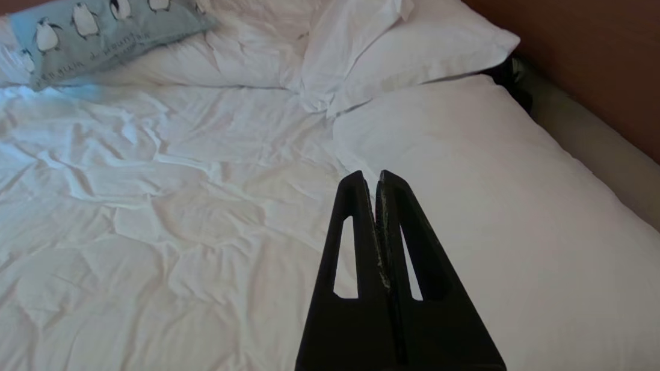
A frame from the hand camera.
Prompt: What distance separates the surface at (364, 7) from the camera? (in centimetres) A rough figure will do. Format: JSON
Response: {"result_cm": 102}

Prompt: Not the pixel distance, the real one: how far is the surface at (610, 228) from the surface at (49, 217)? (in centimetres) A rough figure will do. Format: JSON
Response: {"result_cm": 99}

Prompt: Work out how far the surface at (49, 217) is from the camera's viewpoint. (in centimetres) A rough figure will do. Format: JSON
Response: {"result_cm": 81}

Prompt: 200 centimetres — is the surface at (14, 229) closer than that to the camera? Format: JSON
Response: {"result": true}

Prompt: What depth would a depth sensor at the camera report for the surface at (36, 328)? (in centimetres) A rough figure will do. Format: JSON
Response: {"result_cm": 60}

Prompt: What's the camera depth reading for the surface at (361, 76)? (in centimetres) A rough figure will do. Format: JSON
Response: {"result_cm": 103}

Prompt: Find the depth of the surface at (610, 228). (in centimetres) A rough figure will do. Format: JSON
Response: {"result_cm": 47}

